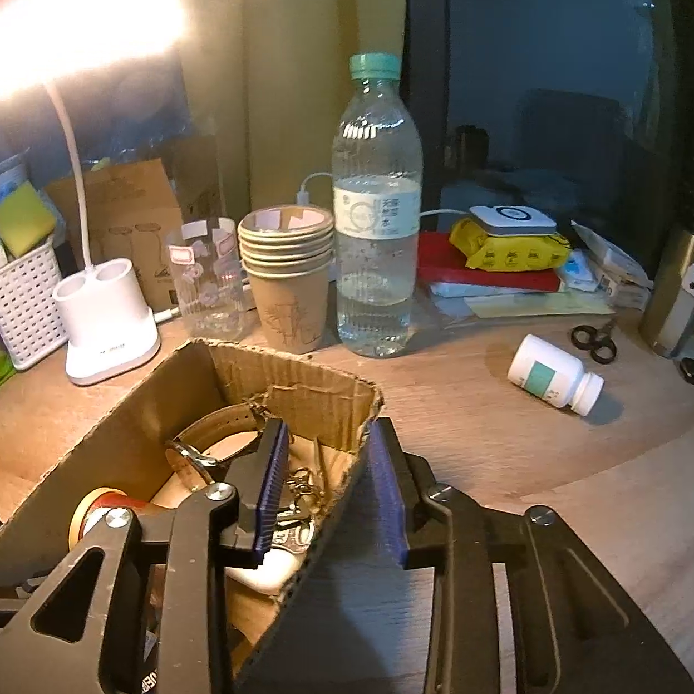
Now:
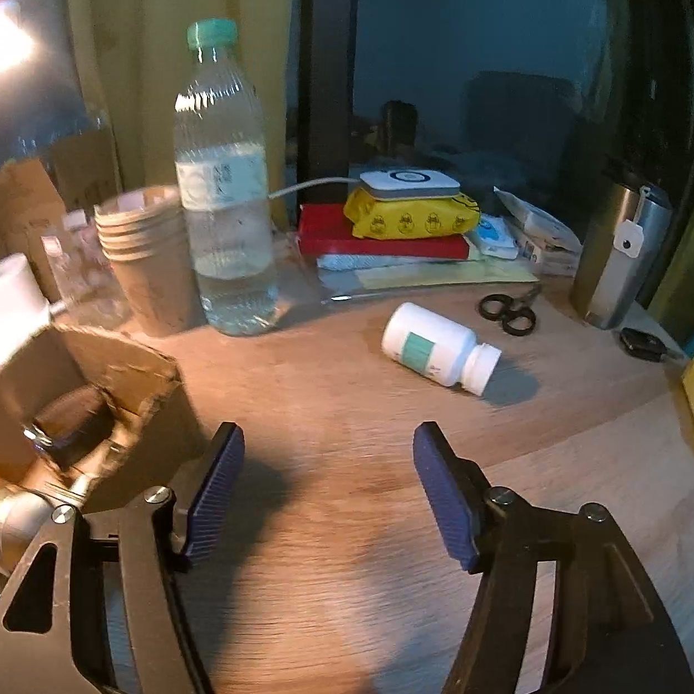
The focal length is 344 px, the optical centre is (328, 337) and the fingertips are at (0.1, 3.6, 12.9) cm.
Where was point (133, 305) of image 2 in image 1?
[268, 322]
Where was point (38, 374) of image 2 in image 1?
[179, 390]
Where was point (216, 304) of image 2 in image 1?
[352, 326]
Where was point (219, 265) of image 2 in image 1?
[367, 291]
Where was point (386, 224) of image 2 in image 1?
[496, 257]
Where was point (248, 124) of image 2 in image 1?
[411, 160]
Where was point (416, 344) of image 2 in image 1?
[540, 371]
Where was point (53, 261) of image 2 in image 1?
[179, 270]
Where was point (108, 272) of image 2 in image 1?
[236, 286]
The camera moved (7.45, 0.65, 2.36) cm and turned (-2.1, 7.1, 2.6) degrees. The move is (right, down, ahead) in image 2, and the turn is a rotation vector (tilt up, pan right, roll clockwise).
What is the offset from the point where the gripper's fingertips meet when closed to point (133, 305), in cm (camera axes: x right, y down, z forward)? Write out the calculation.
In image 1: (268, 322)
Lens distortion: too large to triangulate
Depth by eye ≈ 24.6 cm
Right of the camera ≈ -15.9 cm
Down from the camera ≈ -2.6 cm
Offset = (right, down, depth) - fingertips = (-15.9, -2.6, 24.6) - (0.1, 3.6, 12.9) = (-16.0, -6.2, 11.7) cm
Is that point where the fingertips would close? no
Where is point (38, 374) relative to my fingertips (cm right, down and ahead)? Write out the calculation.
In image 1: (179, 390)
Lens distortion: too large to triangulate
Depth by eye ≈ 16.7 cm
Right of the camera ≈ -19.3 cm
Down from the camera ≈ 2.5 cm
Offset = (right, down, depth) - fingertips = (-19.3, 2.5, 16.7) - (0.1, 3.6, 12.9) = (-19.4, -1.1, 3.8) cm
Is that point where the fingertips would close? no
